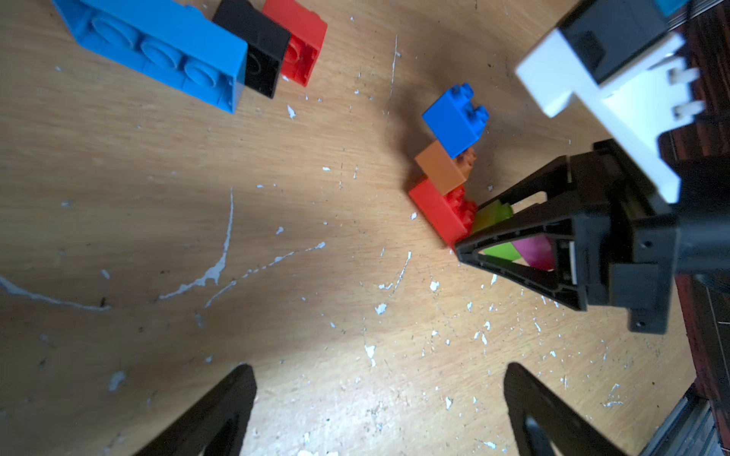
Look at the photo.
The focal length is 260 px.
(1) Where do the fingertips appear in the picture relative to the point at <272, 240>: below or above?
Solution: below
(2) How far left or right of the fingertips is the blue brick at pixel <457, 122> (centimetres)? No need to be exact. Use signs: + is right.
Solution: +5
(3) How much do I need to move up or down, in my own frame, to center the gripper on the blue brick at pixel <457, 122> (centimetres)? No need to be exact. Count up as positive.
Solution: +7
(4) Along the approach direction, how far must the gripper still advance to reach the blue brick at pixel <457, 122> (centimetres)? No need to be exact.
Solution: 10
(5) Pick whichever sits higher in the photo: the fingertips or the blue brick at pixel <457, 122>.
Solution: the blue brick at pixel <457, 122>
